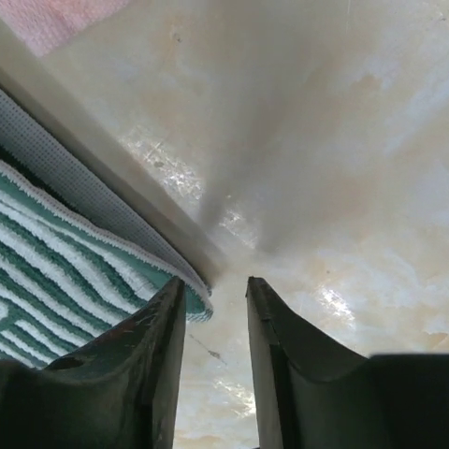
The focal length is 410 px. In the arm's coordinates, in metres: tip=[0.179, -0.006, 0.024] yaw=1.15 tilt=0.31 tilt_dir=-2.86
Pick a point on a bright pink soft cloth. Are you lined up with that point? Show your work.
Bright pink soft cloth: at (46, 21)
Where the gripper would land: (227, 255)
Offset right in the image ≈ -0.046 m
Offset up in the image ≈ 0.086 m
Image right, in the arm's axes = (cos(yaw), sin(yaw)) = (cos(1.15), sin(1.15)) = (0.408, 0.913)
Image up, in the arm's axes = (-sin(yaw), cos(yaw)) = (-0.913, 0.408)
Move = offset right × image right + offset up × image up = -0.046 × (0.408, 0.913) + 0.086 × (-0.913, 0.408) = (-0.097, -0.007) m
Goal = tip + move = (0.179, -0.006) + (-0.097, -0.007) = (0.082, -0.013) m
Distance to move = √((-0.097)² + (-0.007)²) = 0.097 m
Lined up (within 0.02 m)? 0.097 ≥ 0.02, so no
